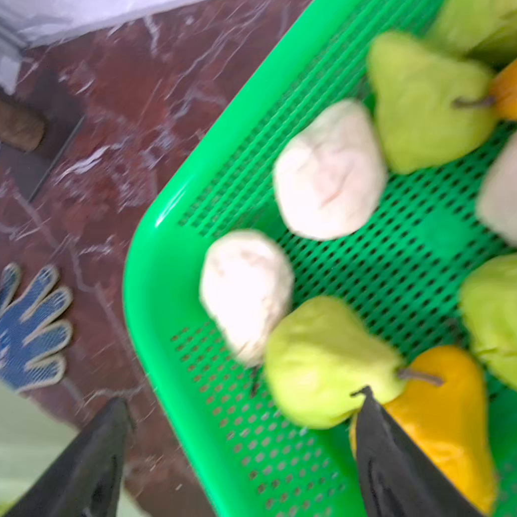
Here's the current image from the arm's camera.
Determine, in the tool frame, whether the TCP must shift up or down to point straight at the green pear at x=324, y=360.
Shift down.
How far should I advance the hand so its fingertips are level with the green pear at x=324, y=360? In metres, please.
Around 0.075 m forward.
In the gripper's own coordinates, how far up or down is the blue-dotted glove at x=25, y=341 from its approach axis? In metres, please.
Shift 0.219 m down.
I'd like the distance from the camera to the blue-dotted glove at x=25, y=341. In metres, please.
Maybe 0.410 m.
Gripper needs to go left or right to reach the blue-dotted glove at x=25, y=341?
Confirmed: left.
